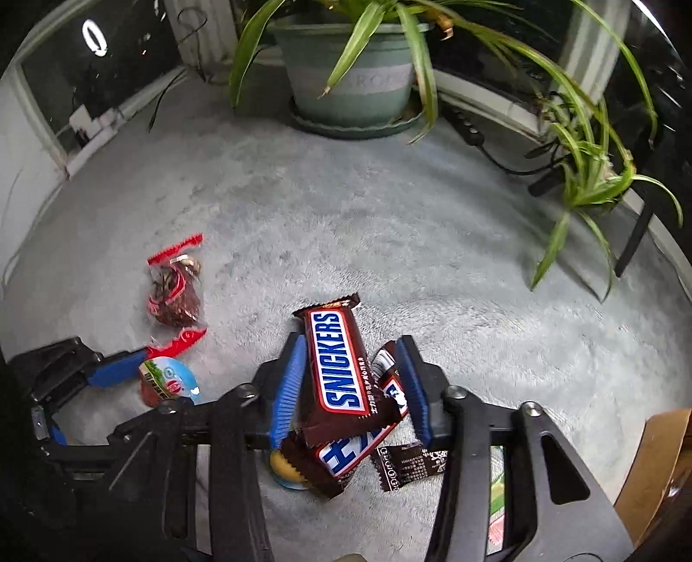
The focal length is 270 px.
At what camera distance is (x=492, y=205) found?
192mm

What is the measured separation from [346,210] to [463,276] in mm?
95

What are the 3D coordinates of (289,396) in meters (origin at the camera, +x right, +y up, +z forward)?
(-0.020, -0.042, 0.083)

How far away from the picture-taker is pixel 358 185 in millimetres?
203

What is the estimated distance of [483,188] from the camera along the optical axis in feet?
0.659

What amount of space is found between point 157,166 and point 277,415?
12.53 inches

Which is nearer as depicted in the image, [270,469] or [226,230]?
[270,469]

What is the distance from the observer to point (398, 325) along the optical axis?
0.499 feet

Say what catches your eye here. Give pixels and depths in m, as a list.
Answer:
- carpet (389,242): 0.178 m
- brown bar wrapper (337,363): 0.112 m

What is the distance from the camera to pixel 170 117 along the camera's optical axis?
30.3cm

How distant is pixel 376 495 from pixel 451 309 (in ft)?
0.392

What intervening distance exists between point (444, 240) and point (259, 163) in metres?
0.174

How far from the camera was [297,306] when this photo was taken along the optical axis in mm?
159

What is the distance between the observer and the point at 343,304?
0.145m

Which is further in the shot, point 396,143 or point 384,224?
point 396,143

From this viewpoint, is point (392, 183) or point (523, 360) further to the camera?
point (392, 183)

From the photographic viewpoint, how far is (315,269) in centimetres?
17.0

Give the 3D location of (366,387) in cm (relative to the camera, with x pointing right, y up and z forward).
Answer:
(0.8, -4.8, 10.5)
